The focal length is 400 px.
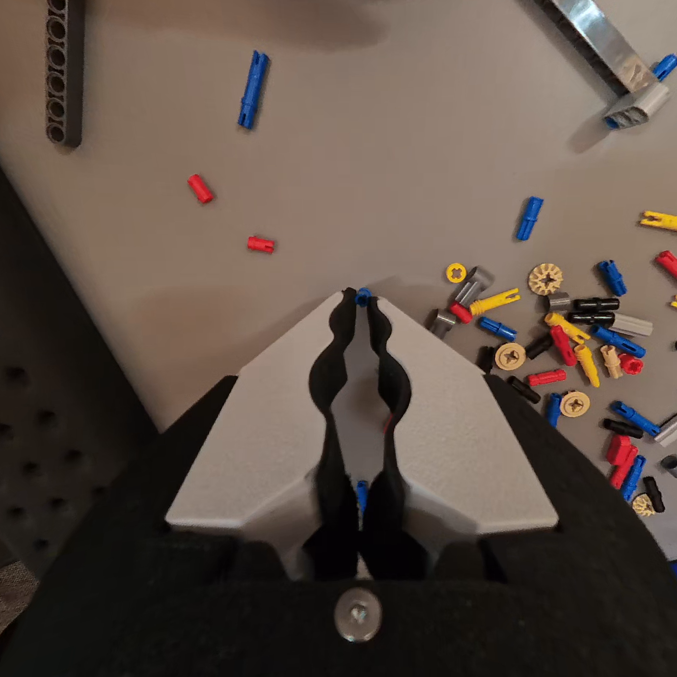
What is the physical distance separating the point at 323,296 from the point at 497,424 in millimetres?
104

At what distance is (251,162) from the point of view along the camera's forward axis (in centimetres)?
15.4

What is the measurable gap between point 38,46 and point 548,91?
0.180m

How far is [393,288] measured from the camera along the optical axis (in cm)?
16.4

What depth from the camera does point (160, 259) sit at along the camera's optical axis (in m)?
0.172

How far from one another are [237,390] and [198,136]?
0.362ft

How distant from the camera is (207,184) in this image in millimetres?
159

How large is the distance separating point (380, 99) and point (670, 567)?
0.151 m

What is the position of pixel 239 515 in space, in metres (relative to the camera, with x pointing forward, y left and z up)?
(0.066, 0.016, -0.029)

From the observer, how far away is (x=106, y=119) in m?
0.155

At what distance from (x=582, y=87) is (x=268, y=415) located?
15.0 cm

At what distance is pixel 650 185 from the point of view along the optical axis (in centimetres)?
13.9

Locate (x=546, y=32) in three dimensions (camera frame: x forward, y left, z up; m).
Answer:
(0.128, -0.070, 0.102)

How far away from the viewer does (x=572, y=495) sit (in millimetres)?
65

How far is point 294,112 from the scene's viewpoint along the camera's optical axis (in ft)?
0.479

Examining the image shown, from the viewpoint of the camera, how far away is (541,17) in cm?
12.6

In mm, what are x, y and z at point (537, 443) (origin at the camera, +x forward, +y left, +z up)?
(75, -40, -21)
